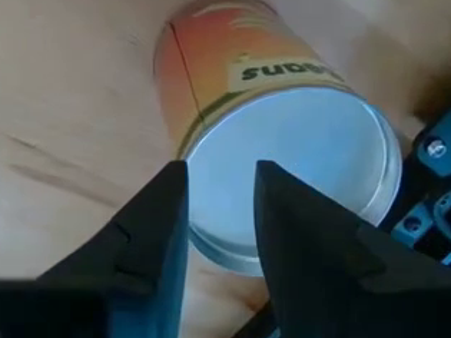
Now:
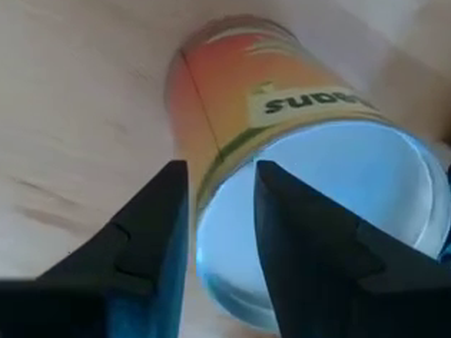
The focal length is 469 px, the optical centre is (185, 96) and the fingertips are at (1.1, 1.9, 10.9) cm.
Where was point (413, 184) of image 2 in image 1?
[369, 147]
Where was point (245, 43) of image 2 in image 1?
[229, 17]
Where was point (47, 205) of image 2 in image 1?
[42, 164]
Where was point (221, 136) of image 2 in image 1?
[201, 99]
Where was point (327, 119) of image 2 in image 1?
[295, 86]
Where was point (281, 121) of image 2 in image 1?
[255, 86]
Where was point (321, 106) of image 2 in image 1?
[291, 75]
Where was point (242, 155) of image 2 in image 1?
[219, 115]
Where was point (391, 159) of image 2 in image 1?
[351, 124]
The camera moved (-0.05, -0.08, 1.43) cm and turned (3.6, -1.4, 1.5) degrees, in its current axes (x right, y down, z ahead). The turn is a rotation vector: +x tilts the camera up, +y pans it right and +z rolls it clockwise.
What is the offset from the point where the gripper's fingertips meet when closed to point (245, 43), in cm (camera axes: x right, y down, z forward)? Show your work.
In image 1: (229, 17)
Lens distortion: small
Corrected for the turn = (229, 17) rotated by (-3.6, 1.4, -1.5) degrees = (238, 46)
Shift in x = 238 − 245 = -7 px, too small to triangulate
Estimated depth ≈ 16.8 cm
Right of the camera = (x − centre x) × depth ÷ focal length = (245 − 185) × 16.8 ÷ 469 = 2.1 cm
Down from the camera = (y − centre y) × depth ÷ focal length = (43 − 96) × 16.8 ÷ 469 = -1.9 cm
Offset = (right, down, depth) − fingertips = (2.1, -1.9, 16.8) − (1.1, 1.9, 10.9) = (1.0, -3.8, 5.9) cm
Between the fingers? no
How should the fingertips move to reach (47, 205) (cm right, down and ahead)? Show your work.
In image 1: (42, 164)
Lens distortion: small
Corrected for the turn = (42, 164) rotated by (-3.6, 1.4, -1.5) degrees = (55, 197)
Shift in x = 55 − 47 = 8 px, too small to triangulate
Estimated depth ≈ 22.6 cm
Right of the camera = (x − centre x) × depth ÷ focal length = (47 − 185) × 22.6 ÷ 469 = -6.6 cm
Down from the camera = (y − centre y) × depth ÷ focal length = (205 − 96) × 22.6 ÷ 469 = 5.3 cm
Offset = (right, down, depth) − fingertips = (-6.6, 5.3, 22.6) − (1.1, 1.9, 10.9) = (-7.7, 3.4, 11.7) cm
Between the fingers? no
